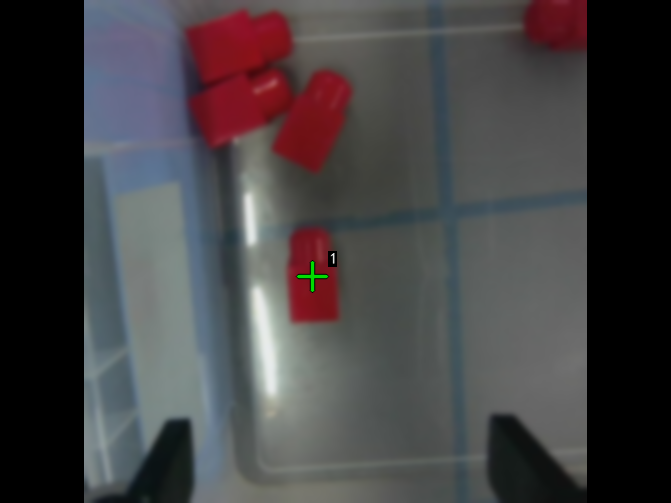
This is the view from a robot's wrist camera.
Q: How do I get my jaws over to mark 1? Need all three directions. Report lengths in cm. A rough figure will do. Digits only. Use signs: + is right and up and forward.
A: (-1, 3, 14)
